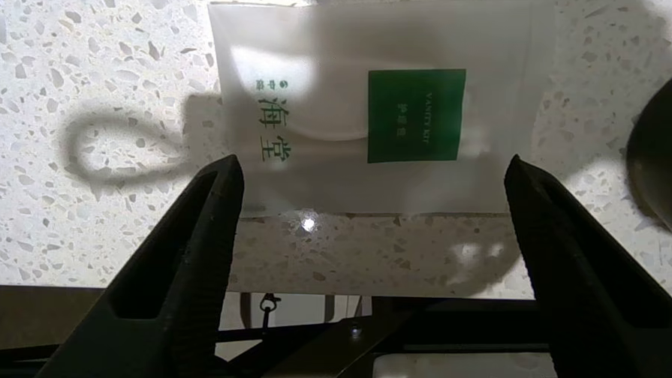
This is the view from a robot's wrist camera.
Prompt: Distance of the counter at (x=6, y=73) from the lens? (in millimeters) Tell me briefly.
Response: The camera is separated from the counter at (x=6, y=73) by 147 millimeters.

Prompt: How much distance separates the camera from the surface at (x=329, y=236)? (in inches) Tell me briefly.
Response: The camera is separated from the surface at (x=329, y=236) by 6.9 inches.

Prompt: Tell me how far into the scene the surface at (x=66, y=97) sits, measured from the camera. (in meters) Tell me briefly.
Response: The z-distance from the camera to the surface at (x=66, y=97) is 0.151 meters.

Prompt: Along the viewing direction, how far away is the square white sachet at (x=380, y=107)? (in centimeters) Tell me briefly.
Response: From the viewpoint of this photo, the square white sachet at (x=380, y=107) is 15.0 centimeters away.

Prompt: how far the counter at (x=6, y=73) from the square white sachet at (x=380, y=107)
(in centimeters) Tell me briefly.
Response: The distance from the counter at (x=6, y=73) to the square white sachet at (x=380, y=107) is 11.3 centimeters.

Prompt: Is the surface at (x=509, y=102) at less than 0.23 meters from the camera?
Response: yes

